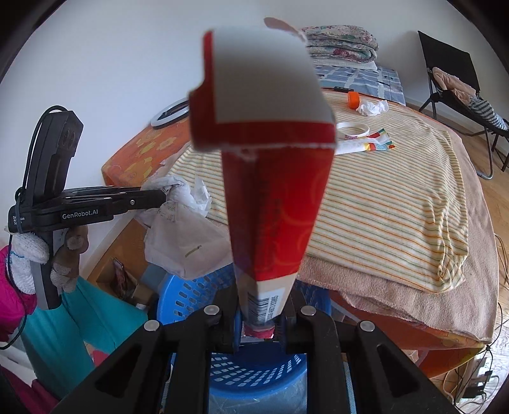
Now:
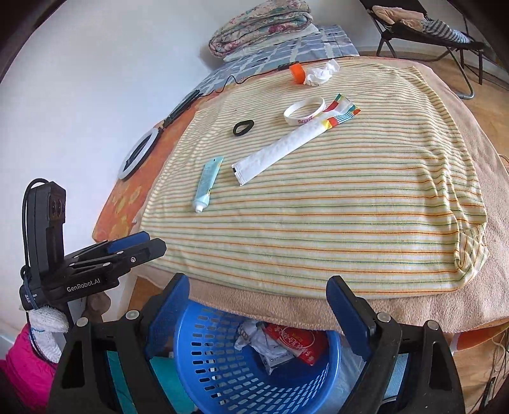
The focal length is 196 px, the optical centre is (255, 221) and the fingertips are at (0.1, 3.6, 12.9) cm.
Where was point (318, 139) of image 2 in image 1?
[357, 155]
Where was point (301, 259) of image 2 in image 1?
[325, 230]
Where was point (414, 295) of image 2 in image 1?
[405, 284]
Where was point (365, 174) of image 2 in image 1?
[386, 190]
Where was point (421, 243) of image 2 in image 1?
[415, 250]
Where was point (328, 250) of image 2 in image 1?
[347, 230]
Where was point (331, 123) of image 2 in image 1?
[371, 147]
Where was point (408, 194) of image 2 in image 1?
[414, 214]
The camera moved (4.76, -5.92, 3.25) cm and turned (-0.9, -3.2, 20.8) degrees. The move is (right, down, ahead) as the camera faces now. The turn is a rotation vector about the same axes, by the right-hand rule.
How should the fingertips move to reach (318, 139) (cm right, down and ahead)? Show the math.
In image 1: (357, 155)
Lens distortion: too large to triangulate
Depth: about 23.7 cm
Right of the camera: about 8.4 cm
Down from the camera: about -10.9 cm
Offset = (right, down, depth) - fingertips = (8.4, -10.9, 23.7) - (0.1, 3.6, 12.9) = (8.3, -14.5, 10.8) cm
Would closing now pinch that exact spot? no
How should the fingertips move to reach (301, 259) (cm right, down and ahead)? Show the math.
In image 1: (325, 230)
Lens distortion: small
With the camera's turn undone = (325, 230) rotated by (0.9, 3.2, -20.8) degrees = (335, 199)
Parallax in y = 199 - 259 = -60 px
Pixels from centre = 199 - 221 = -22 px
Depth = (focal length * move down - pixels from centre * move ahead) / parallax = (196 * (-5.92) - (-22) * 3.25) / (-60) = (-1160.32 - (-71.5)) / (-60) = -1088.82 / (-60) = 18.1 cm
Right of the camera = (x - centre x) * depth / focal length = (301 - 255) * 18.1 / 196 = 4.2 cm
Down from the camera = (y - centre y) * depth / focal length = (259 - 221) * 18.1 / 196 = 3.5 cm
Offset = (right, down, depth) - fingertips = (4.2, 3.5, 18.1) - (0.1, 3.6, 12.9) = (4.1, -0.1, 5.2) cm
Would closing now pinch that exact spot? no
